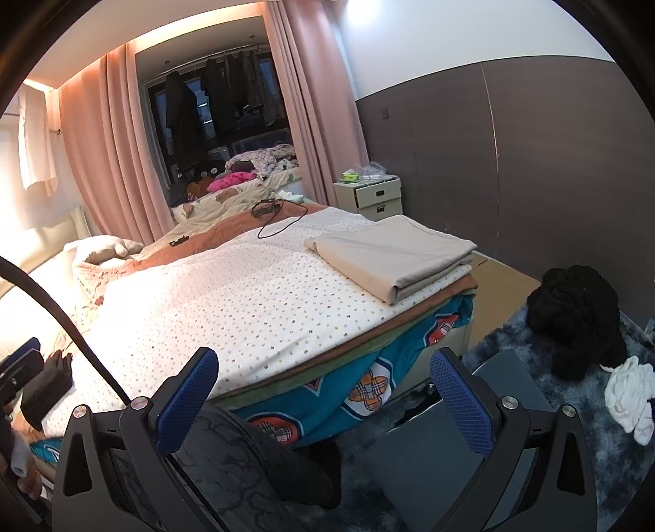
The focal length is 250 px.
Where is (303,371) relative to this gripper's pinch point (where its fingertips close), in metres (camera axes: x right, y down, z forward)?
(-0.031, 0.148, 0.347)

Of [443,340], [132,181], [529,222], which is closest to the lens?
[443,340]

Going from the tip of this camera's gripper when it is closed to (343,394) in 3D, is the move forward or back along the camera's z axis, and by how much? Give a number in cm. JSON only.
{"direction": "forward", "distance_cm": 37.6}

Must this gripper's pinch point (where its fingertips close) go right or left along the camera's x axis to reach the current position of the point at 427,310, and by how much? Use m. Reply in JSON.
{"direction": "right", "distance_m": 0.238}

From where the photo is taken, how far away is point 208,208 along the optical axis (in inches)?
73.23

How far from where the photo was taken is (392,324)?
1.667 feet

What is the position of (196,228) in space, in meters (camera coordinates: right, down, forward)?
(-0.806, -0.314, 1.537)

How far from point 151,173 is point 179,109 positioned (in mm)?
725

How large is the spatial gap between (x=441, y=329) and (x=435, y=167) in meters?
1.309

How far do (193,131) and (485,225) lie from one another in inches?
97.26

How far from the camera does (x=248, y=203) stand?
1.561m

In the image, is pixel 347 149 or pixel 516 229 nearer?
pixel 516 229

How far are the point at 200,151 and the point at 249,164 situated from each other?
0.578 meters

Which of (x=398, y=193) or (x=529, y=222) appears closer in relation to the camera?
(x=529, y=222)

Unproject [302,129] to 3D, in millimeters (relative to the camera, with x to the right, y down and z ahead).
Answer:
(-134, -1146, 1775)

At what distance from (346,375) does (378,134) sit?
197.4 cm

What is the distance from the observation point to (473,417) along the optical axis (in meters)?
0.068

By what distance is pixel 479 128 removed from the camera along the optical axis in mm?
1011

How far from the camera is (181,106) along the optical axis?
66.15 inches

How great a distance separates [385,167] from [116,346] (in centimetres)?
211.9

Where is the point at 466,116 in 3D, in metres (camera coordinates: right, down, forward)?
(0.819, -0.895, 1.053)

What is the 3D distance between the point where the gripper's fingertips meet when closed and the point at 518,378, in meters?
0.566

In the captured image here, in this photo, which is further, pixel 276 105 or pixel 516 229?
pixel 276 105

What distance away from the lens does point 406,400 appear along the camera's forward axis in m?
0.667

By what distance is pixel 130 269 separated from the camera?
3.568ft

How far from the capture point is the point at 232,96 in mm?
1812

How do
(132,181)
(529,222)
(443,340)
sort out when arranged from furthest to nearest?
(132,181) → (529,222) → (443,340)
